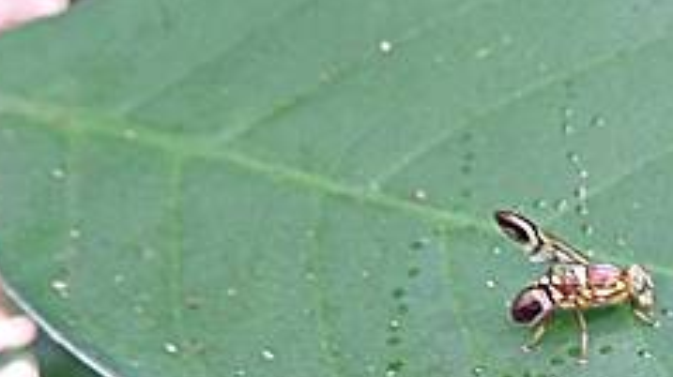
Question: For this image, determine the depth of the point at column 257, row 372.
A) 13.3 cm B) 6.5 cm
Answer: A) 13.3 cm

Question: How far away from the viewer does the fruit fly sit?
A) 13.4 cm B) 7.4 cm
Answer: A) 13.4 cm

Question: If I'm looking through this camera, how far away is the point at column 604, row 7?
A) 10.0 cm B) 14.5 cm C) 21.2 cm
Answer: B) 14.5 cm

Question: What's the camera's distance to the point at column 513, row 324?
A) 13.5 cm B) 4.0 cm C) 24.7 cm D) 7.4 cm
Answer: A) 13.5 cm

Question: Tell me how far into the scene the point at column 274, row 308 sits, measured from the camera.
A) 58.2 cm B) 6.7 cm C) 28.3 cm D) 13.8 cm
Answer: D) 13.8 cm

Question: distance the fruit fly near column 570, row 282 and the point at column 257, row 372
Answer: 1.8 cm

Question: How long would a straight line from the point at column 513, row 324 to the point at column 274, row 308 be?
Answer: 1.4 cm

